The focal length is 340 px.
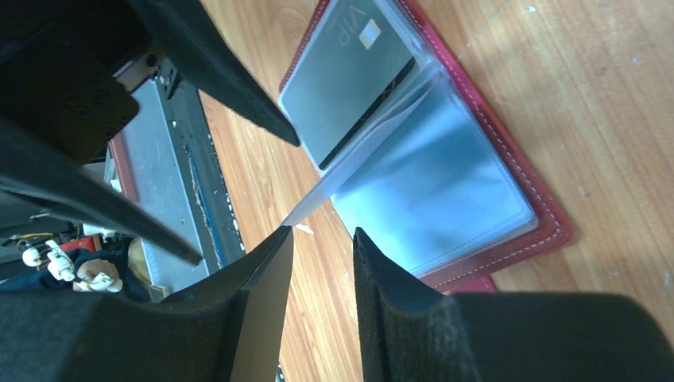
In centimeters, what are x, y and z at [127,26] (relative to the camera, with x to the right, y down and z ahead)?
(-8.6, -6.7, 14.1)

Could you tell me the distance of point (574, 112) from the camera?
0.11m

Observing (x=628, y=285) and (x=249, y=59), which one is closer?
(x=628, y=285)

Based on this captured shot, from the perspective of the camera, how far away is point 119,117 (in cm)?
15.4

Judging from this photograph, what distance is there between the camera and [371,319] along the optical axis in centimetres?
7.3

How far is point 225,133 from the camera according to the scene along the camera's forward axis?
324 millimetres

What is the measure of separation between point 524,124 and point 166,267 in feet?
2.07

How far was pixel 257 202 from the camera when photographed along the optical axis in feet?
0.98

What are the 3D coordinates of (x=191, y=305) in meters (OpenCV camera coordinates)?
(-0.027, 0.022, 0.065)

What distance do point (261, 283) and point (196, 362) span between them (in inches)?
1.27

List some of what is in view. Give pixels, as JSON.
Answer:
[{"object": "clear sleeve", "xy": [373, 135]}]

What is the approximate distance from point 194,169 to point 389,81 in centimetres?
31.5

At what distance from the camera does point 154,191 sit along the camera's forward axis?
23.02 inches

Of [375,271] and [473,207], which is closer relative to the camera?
[375,271]

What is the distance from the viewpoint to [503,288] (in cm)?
14.0

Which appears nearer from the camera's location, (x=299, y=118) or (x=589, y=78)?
(x=589, y=78)

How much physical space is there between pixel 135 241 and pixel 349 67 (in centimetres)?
102.2

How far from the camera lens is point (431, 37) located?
0.14 meters
